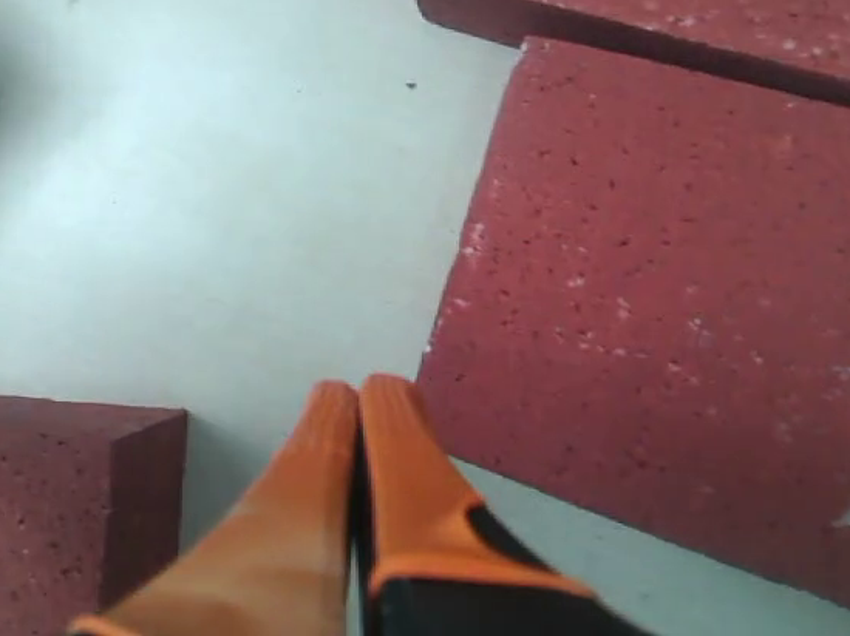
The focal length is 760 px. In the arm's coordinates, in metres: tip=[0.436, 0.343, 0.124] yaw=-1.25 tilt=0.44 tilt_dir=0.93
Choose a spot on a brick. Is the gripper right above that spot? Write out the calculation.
Brick: at (643, 354)
Spot straight below the gripper: (448, 349)
Error right in the image ≈ 0.051 m
Error up in the image ≈ 0.002 m
Image right, in the arm's axes = (cos(yaw), sin(yaw)) = (cos(-1.25), sin(-1.25)) = (0.315, -0.949)
Image up, in the arm's axes = (-sin(yaw), cos(yaw)) = (0.949, 0.315)
Move = error right × image right + error up × image up = 0.051 × (0.315, -0.949) + 0.002 × (0.949, 0.315) = (0.018, -0.048) m
Goal = tip + move = (0.436, 0.343) + (0.018, -0.048) = (0.454, 0.295) m
Distance to move = √(0.018² + (-0.048)²) = 0.051 m
Lined up (within 0.02 m)? 0.051 ≥ 0.02, so no
